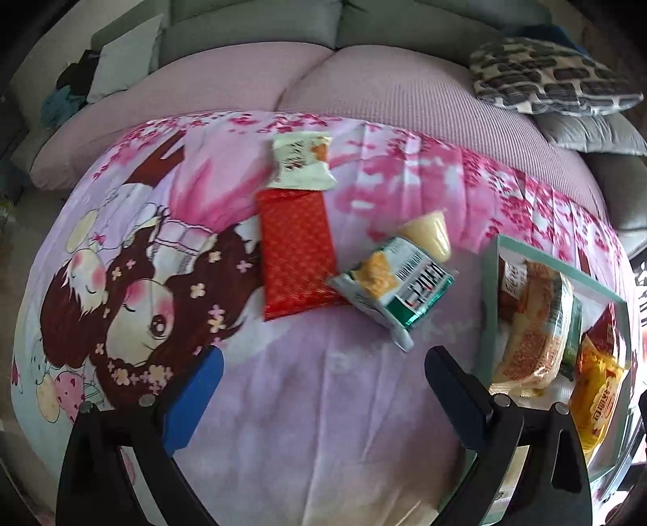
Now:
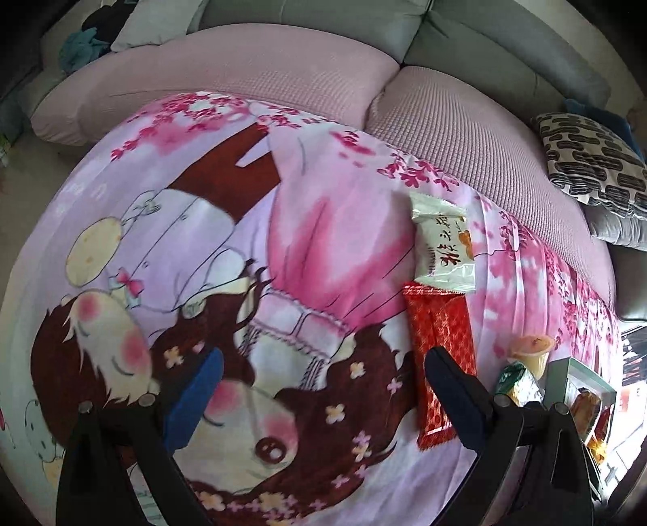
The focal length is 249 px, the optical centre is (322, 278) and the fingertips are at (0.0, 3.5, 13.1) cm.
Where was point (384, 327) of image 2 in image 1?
[239, 225]
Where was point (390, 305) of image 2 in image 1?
[248, 211]
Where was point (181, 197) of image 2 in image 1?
[129, 186]
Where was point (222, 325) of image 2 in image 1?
[141, 246]
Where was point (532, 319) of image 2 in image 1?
[435, 207]
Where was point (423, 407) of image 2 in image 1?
[269, 284]
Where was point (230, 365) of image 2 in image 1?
[143, 269]
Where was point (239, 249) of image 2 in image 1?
[154, 202]
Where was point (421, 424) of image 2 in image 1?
[267, 300]
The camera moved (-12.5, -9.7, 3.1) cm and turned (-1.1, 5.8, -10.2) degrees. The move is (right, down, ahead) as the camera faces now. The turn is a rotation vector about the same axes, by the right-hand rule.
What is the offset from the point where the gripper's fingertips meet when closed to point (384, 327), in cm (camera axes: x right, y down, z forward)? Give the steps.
In image 1: (239, 225)
Lens distortion: small
Corrected for the turn = (239, 225) rotated by (1.1, -5.8, 10.2) degrees = (221, 201)
Parallax in x = 221 - 384 = -163 px
Pixels from centre = 221 - 322 = -101 px
Depth = (focal length * move right - pixels from centre * move ahead) / parallax = (249 * (-12.5) - (-101) * 3.1) / (-163) = (-3112.5 - (-313.1)) / (-163) = -2799.4 / (-163) = 17.2 cm
Right of the camera ≈ 4.4 cm
Down from the camera ≈ 3.5 cm
Offset = (right, down, depth) - fingertips = (4.4, 3.5, 17.2) - (0.0, 3.5, 13.1) = (4.4, 0.0, 4.1) cm
Between the fingers? no
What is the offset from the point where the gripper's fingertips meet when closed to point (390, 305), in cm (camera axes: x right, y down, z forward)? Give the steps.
In image 1: (248, 211)
Lens distortion: small
Corrected for the turn = (248, 211) rotated by (1.1, -5.8, 10.2) degrees = (233, 189)
Parallax in x = 233 - 390 = -157 px
Pixels from centre = 233 - 322 = -89 px
Depth = (focal length * move right - pixels from centre * move ahead) / parallax = (249 * (-12.5) - (-89) * 3.1) / (-157) = (-3112.5 - (-275.9)) / (-157) = -2836.6 / (-157) = 18.1 cm
Right of the camera = (x - centre x) * depth / focal length = (390 - 322) * 18.1 / 249 = 4.9 cm
Down from the camera = (y - centre y) * depth / focal length = (305 - 278) * 18.1 / 249 = 2.0 cm
Offset = (right, down, depth) - fingertips = (4.9, 2.0, 18.1) - (0.0, 3.5, 13.1) = (4.9, -1.5, 5.0) cm
Between the fingers? no
